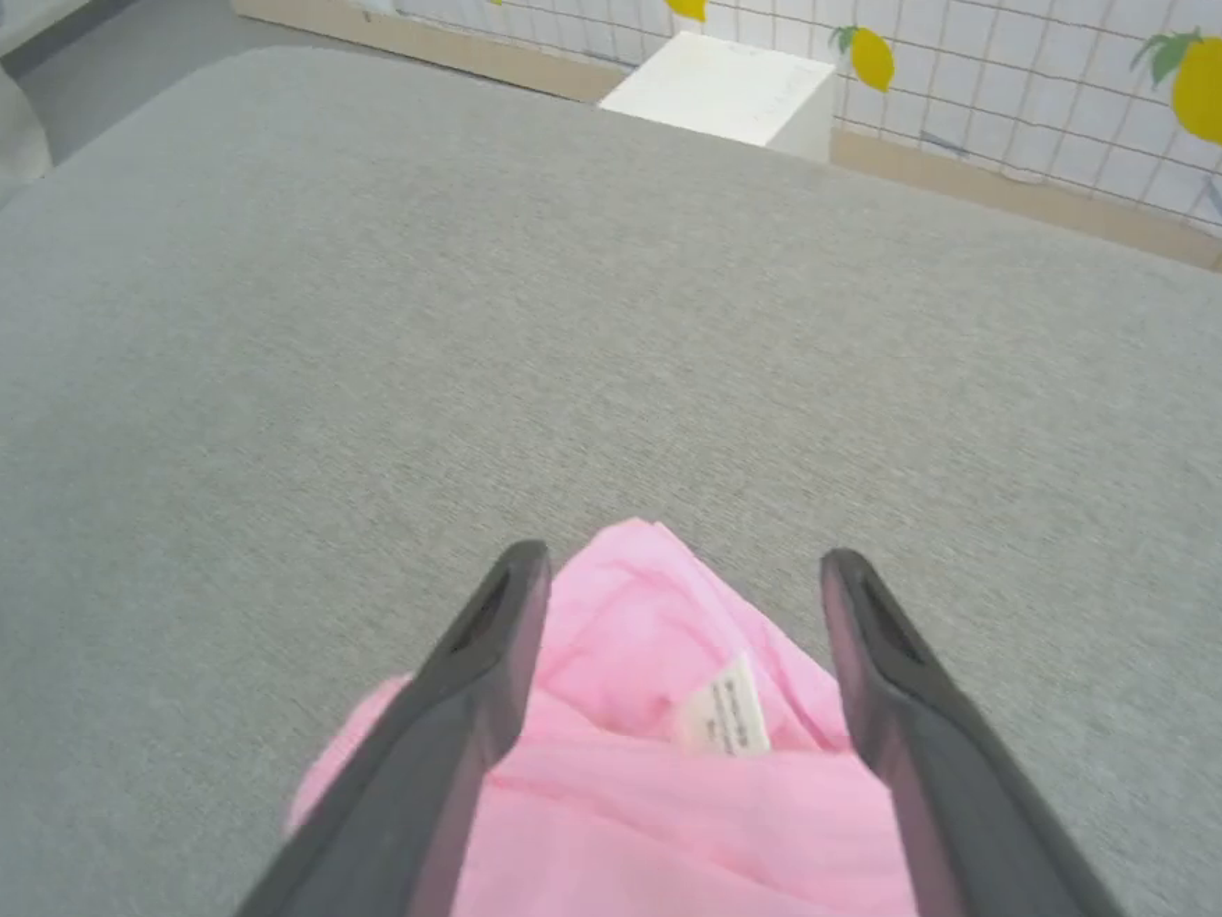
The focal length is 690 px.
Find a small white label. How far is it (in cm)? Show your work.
Location: (721, 710)
Opposite edges: (675, 720), (758, 701)
Size in the image = √((758 - 675)² + (720 - 701)²) = 85 px
Physical size ≈ 2.5 cm
Distance from the camera = focal length · physical size / size in the image = 690 · 2.5 / 85 = 20.3 cm
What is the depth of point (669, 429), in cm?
25.7
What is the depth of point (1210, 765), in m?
0.186
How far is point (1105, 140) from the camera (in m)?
0.604
